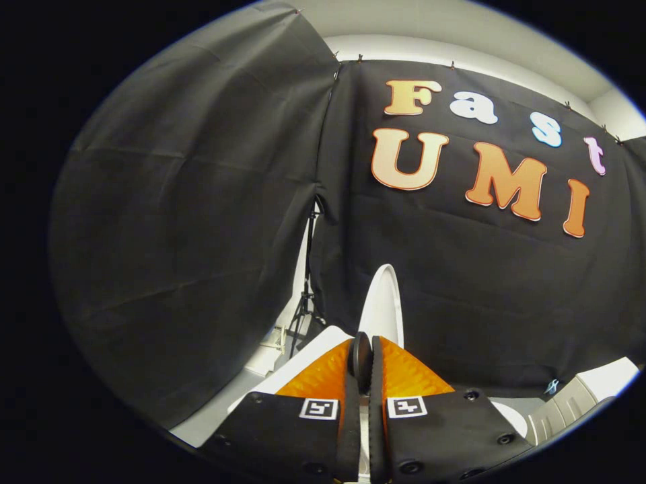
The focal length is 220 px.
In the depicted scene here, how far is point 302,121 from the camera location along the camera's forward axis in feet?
3.087

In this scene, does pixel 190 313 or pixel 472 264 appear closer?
pixel 190 313

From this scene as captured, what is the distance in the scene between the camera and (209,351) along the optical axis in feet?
2.141

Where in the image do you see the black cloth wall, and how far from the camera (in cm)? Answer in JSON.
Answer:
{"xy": [198, 235], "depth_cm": 63.1}

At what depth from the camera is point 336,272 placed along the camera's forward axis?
1194 mm

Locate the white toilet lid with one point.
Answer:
[383, 306]

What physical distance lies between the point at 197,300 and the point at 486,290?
113.2 cm

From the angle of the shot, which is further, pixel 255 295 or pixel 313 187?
pixel 313 187

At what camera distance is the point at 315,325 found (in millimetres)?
1204

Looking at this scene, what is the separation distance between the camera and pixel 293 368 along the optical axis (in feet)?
0.957

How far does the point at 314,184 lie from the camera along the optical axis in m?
1.104

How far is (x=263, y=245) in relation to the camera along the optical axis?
0.892m

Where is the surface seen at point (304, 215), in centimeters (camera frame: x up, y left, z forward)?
(14.9, 9.4, 107.9)

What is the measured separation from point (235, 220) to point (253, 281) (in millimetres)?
292

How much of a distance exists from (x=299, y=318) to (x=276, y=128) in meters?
1.132

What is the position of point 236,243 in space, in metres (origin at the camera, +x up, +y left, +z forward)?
(-0.004, 0.322, 0.775)

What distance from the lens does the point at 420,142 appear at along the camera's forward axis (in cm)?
84.3

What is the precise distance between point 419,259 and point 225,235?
0.793 metres

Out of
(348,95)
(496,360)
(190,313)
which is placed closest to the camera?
(190,313)
